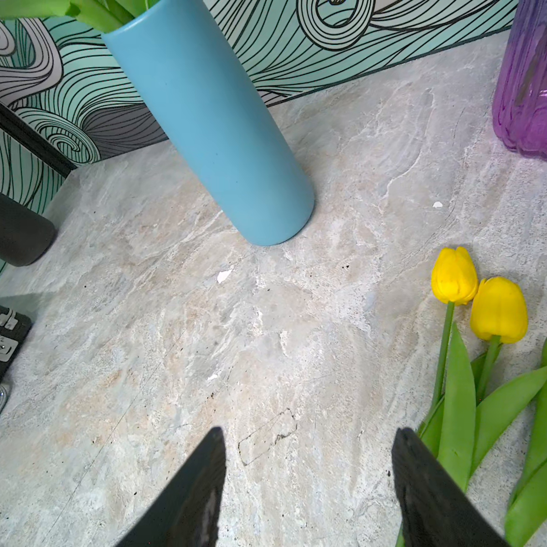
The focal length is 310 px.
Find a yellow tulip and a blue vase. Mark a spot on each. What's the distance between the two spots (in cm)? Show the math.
Yellow tulip: at (453, 276), depth: about 23.8 cm
Blue vase: at (171, 50), depth: about 21.5 cm
Offset across the image: about 25.6 cm
Depth offset = 23.8 - 21.5 = 2.3 cm
Total distance = sqrt(offset across the image^2 + depth offset^2) = sqrt(25.6^2 + 2.3^2) = 25.7 cm
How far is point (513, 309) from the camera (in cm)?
21.3
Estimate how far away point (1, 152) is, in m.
0.676
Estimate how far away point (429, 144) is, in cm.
35.7
